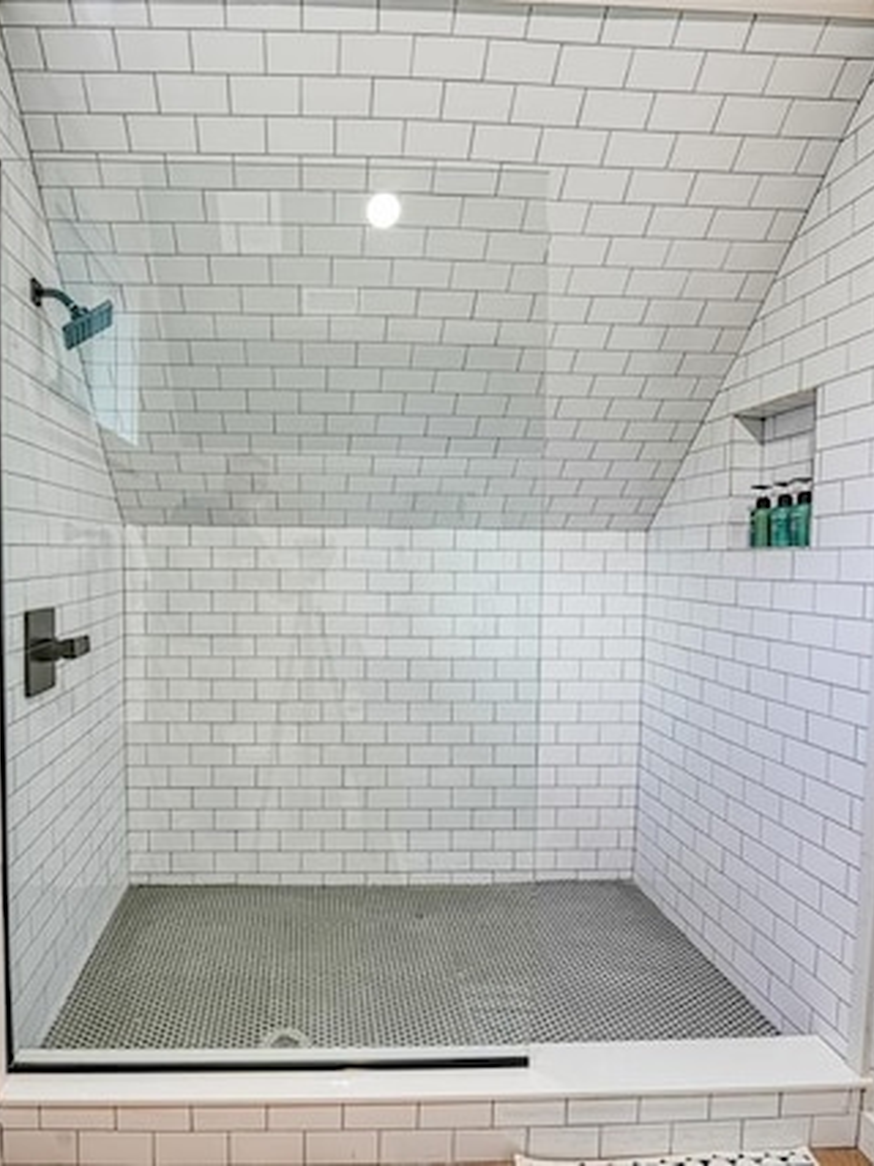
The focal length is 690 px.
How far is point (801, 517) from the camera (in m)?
1.826
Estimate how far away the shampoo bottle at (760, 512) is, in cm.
198.1
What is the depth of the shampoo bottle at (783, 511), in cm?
189.5
